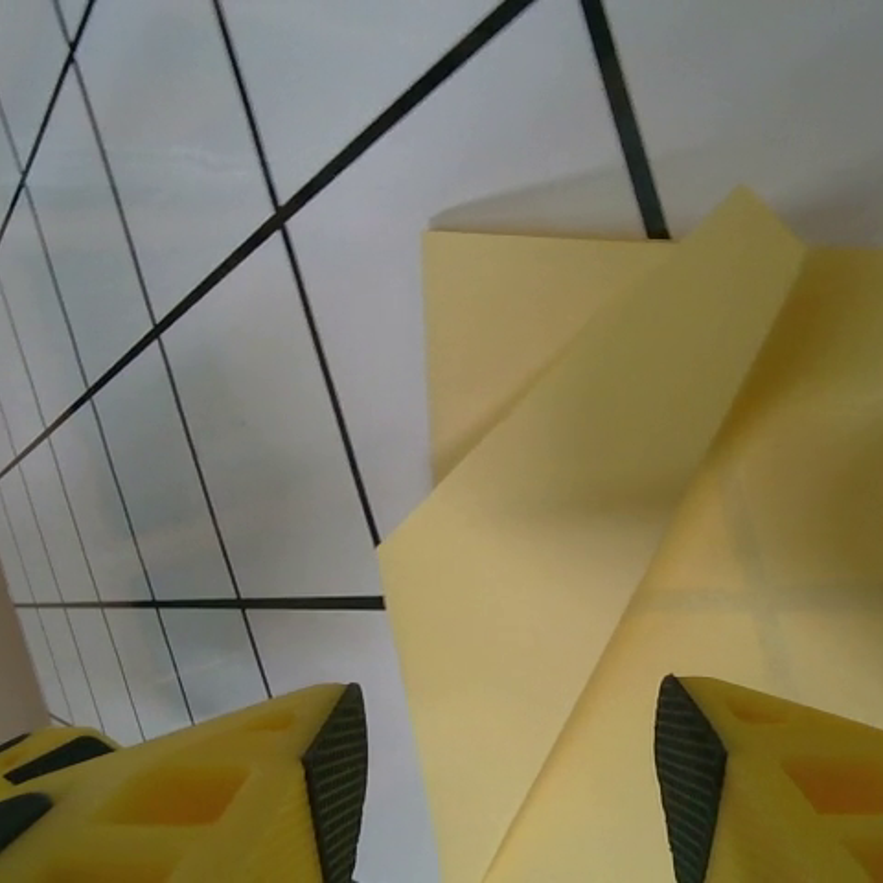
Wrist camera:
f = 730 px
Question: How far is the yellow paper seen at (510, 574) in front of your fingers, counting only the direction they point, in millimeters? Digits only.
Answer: 52

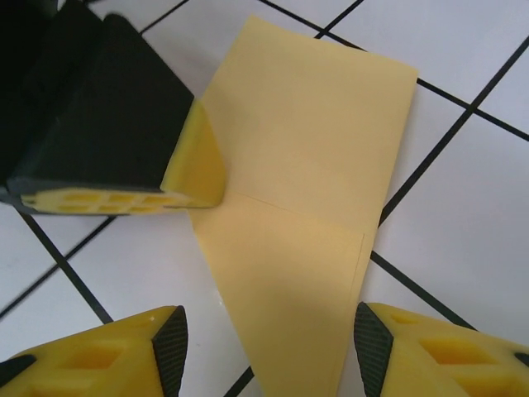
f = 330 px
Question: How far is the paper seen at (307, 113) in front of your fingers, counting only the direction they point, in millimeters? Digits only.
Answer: 110

